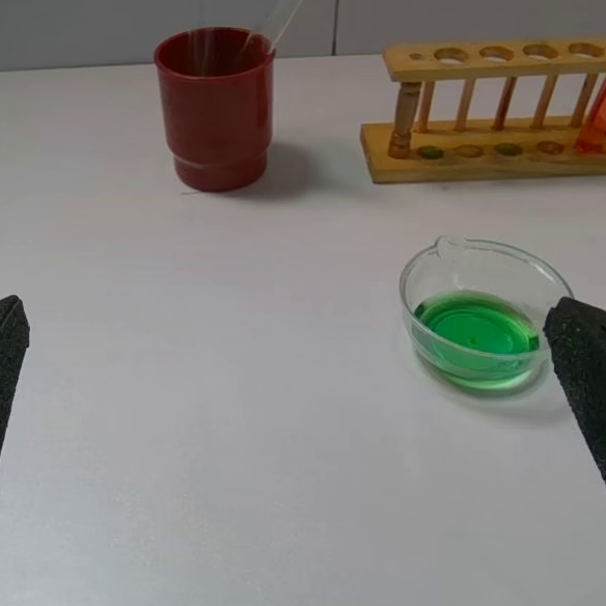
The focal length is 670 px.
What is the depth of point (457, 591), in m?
0.284
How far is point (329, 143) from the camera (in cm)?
52.9
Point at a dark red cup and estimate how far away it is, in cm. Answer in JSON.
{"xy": [218, 87], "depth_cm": 42.5}
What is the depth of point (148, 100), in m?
0.586
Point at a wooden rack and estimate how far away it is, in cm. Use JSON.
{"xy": [420, 149], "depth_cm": 49.8}
